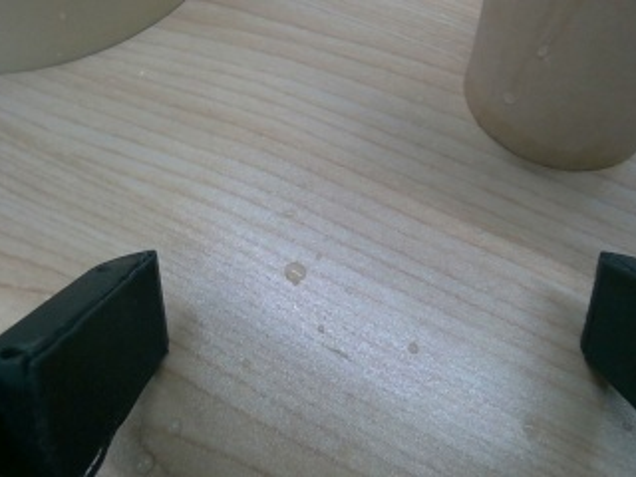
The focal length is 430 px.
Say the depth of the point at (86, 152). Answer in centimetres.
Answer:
I'd estimate 12.4 centimetres.
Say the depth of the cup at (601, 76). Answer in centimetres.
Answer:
I'd estimate 8.6 centimetres.
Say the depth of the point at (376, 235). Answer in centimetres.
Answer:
I'd estimate 10.9 centimetres.
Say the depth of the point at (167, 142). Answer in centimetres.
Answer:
I'd estimate 12.5 centimetres.
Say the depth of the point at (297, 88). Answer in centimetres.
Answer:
I'd estimate 13.2 centimetres.
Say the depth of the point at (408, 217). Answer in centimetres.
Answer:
I'd estimate 11.1 centimetres.
